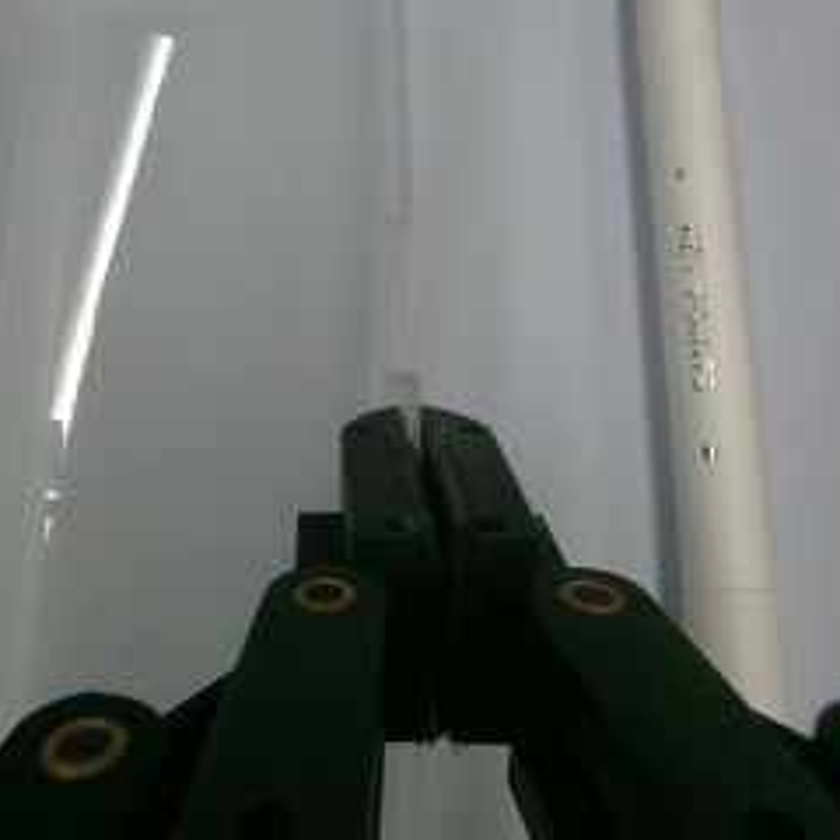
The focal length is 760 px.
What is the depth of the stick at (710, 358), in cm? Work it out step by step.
Actual size ≈ 1.3 cm
Endpoints: (664, 363), (751, 354)
Size in pixels = √((751 − 664)² + (363 − 354)²) = 87 px
Distance from the camera = focal length × actual size / size in pixels = 760 × 1.3 / 87 = 11.4 cm
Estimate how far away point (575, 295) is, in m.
0.14
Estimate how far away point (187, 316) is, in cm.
14.2
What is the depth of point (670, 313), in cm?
12.5
